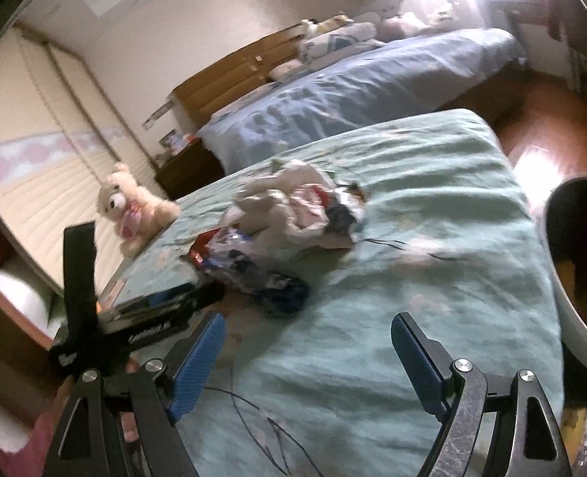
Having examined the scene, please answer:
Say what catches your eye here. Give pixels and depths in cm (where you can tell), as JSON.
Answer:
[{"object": "trash bin", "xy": [559, 290]}, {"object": "green floral bedspread", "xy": [402, 261], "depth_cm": 16.2}, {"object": "teddy bear", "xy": [131, 206], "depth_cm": 48.9}]

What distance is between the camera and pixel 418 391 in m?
0.074

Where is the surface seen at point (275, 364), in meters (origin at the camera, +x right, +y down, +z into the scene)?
(-0.013, 0.086, 0.158)

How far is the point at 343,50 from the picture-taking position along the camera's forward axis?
1.396 m

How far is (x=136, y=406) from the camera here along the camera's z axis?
0.050 m

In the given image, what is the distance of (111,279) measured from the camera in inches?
21.92

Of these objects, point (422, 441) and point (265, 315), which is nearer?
point (422, 441)

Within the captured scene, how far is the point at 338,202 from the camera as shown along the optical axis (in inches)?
6.98

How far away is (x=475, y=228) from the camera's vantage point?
0.483 ft

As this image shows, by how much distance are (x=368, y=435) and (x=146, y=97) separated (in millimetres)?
2846

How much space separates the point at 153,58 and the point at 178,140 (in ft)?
3.359

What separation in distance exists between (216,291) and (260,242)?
3.03 inches

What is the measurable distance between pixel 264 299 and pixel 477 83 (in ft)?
3.772

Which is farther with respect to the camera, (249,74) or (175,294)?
(249,74)

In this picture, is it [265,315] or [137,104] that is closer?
[265,315]

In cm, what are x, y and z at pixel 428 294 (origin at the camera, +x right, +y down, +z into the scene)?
(8.4, 3.5, 13.8)

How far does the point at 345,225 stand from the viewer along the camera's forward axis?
0.192 metres

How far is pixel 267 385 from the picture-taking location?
148 millimetres
